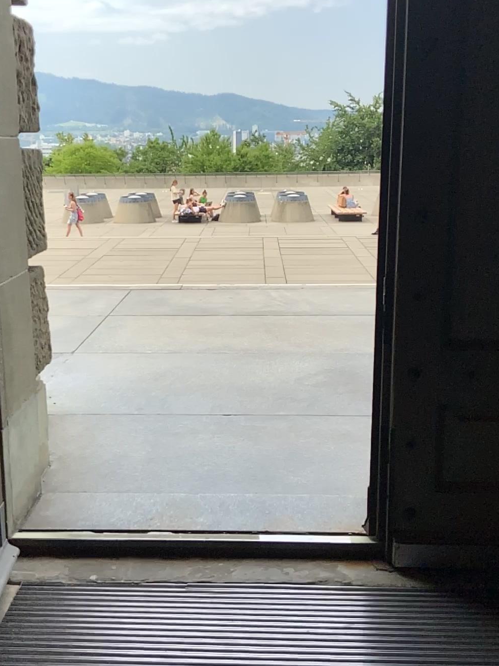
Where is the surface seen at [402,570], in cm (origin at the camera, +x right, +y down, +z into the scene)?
(53, 82, 284)

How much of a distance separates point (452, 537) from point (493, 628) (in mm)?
380

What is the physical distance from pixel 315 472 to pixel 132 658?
1435 millimetres

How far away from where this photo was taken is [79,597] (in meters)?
2.65

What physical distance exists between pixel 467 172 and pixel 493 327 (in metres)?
0.52

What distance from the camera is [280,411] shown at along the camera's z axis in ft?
14.6

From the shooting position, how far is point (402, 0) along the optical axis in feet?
8.09

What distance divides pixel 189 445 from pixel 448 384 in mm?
1548

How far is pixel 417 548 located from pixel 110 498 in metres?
1.25

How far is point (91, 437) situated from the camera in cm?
399

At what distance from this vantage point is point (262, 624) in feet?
8.31

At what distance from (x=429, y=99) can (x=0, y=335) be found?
163cm

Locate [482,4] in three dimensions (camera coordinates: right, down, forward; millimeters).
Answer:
(714, -1007, 2493)

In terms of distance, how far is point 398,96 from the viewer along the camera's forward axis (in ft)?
8.37

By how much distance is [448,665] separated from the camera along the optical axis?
235cm

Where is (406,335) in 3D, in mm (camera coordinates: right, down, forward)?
(524, 7, 2730)

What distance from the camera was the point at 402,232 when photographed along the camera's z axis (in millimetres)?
2650

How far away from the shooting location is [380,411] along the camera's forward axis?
280 cm
